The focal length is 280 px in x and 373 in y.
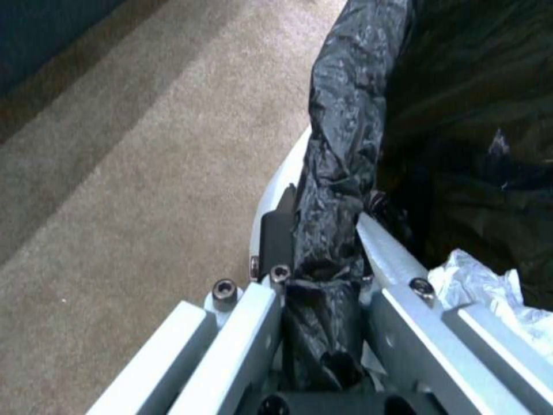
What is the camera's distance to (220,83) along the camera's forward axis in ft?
1.90

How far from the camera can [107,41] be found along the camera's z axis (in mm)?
546

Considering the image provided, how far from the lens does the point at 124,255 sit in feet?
1.40

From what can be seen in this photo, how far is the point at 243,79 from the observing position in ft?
1.97

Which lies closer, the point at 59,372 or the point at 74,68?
the point at 59,372

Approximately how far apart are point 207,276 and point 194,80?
30.4cm

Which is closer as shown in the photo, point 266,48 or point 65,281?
point 65,281

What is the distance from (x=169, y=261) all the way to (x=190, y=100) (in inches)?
9.68

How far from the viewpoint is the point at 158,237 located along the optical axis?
1.467ft

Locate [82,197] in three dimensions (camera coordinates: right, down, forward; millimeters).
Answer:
(-306, -11, 440)

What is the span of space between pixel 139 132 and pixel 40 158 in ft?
0.49

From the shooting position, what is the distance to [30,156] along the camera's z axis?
0.44m

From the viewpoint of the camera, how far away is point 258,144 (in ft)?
1.81

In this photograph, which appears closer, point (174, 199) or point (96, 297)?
point (96, 297)

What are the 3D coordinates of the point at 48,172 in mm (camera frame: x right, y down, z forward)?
(-360, -41, 440)

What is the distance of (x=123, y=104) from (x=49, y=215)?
0.19m

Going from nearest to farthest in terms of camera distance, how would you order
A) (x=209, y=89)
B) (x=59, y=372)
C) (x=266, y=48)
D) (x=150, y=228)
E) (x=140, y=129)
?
(x=59, y=372)
(x=150, y=228)
(x=140, y=129)
(x=209, y=89)
(x=266, y=48)

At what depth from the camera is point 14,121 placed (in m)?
0.45

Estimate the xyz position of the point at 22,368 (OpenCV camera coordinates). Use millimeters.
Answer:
(-322, 154, 355)

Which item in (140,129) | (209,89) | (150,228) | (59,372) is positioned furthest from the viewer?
(209,89)

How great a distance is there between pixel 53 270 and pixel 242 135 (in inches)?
13.43

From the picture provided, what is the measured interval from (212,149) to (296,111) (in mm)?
198

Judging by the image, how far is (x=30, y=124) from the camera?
1.505ft
